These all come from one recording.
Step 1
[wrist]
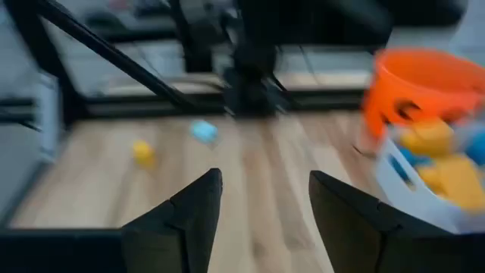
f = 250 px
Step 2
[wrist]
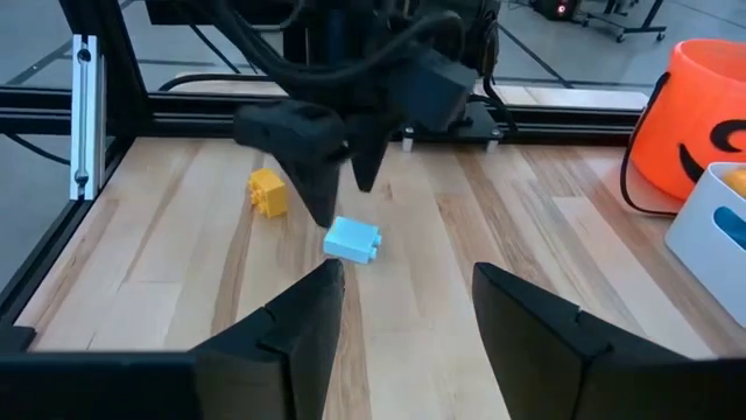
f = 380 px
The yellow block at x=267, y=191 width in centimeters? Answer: 3.4 cm.
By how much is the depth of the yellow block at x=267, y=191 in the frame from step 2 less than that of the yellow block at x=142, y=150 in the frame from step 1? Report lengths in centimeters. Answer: 6.8 cm.
